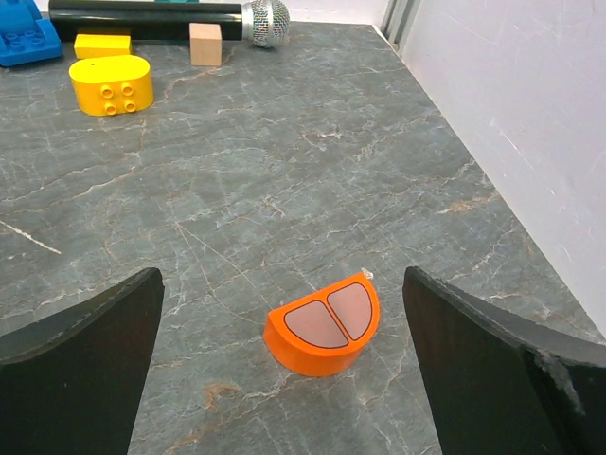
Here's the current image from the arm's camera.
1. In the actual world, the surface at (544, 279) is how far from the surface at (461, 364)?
Somewhere around 24.6 cm.
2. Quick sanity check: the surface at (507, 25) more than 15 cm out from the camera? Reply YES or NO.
YES
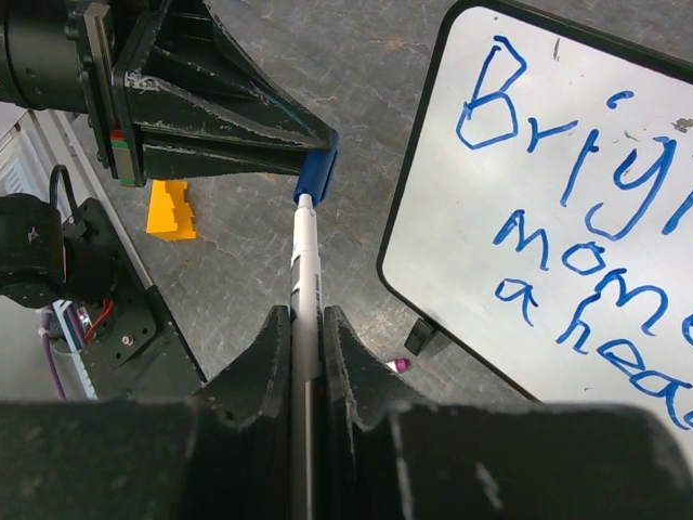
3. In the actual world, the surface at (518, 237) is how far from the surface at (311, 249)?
Somewhere around 15.4 cm.
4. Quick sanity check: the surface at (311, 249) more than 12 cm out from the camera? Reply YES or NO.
YES
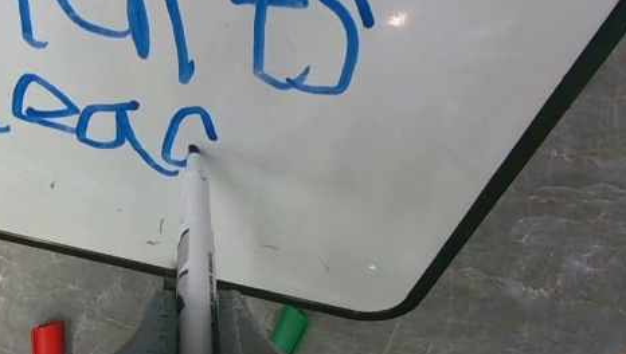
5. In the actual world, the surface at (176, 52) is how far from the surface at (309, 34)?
Somewhere around 3.5 cm.
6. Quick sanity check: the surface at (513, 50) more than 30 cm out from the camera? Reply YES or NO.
NO
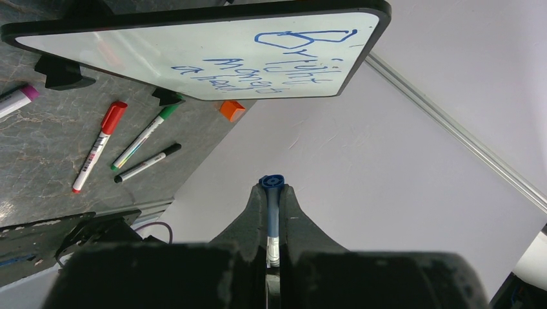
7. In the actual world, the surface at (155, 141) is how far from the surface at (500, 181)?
Somewhere around 95.1 cm.
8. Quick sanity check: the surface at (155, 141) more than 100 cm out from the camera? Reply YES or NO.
NO
